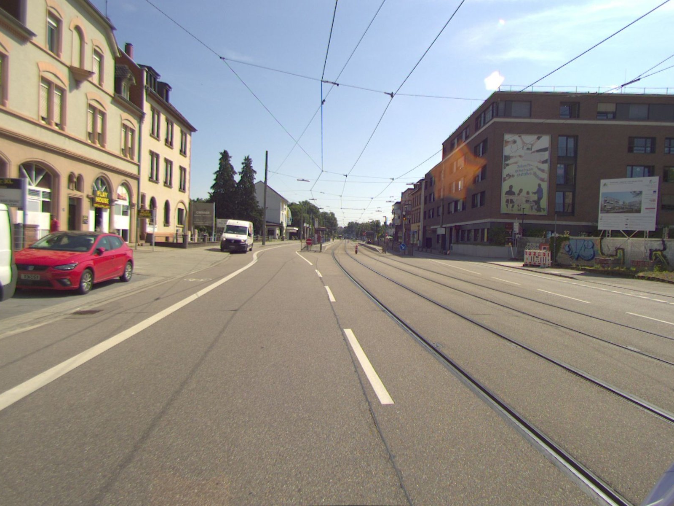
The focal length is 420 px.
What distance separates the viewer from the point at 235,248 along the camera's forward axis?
3254 centimetres

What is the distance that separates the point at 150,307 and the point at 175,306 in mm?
460

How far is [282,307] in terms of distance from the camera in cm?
859

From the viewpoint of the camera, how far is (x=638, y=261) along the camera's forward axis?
23.3m

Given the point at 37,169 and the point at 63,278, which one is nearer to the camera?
the point at 63,278

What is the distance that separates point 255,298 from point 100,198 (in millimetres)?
20651

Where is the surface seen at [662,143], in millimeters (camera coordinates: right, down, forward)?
(34335, -11052, 42368)

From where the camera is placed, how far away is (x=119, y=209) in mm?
28755

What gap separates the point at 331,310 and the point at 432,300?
3.00m

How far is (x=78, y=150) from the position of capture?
23245 mm

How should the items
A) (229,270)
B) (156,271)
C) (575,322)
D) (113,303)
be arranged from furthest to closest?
(229,270)
(156,271)
(113,303)
(575,322)

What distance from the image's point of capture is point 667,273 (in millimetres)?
19006

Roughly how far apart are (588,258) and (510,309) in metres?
22.0

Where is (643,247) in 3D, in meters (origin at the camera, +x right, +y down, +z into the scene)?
(18.47, -0.33, 24.34)

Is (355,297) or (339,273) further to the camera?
(339,273)

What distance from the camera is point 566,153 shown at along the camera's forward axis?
143 feet

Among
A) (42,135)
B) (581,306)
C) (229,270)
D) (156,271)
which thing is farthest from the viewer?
(42,135)

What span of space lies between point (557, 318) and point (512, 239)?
3742 cm

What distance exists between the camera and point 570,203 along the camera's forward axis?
4432cm

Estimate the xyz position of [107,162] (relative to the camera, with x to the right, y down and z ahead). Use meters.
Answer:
(-14.14, -5.39, 26.50)

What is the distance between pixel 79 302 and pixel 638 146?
59.6m

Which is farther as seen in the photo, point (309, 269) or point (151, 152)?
point (151, 152)

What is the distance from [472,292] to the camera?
12049mm
